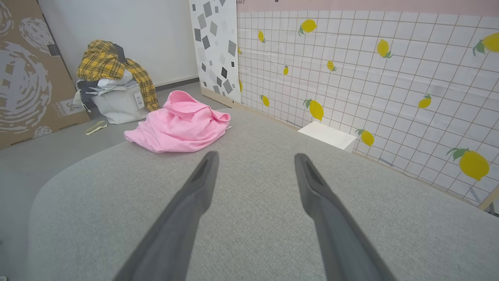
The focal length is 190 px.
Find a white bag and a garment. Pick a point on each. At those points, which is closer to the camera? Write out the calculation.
White bag: pixel (120, 104), depth ≈ 123.4 cm
Garment: pixel (182, 127), depth ≈ 38.5 cm
Compare the depths: 38.5 < 123.4
Answer: garment
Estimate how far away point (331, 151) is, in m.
0.39
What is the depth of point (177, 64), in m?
1.88
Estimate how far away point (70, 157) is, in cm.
102.1
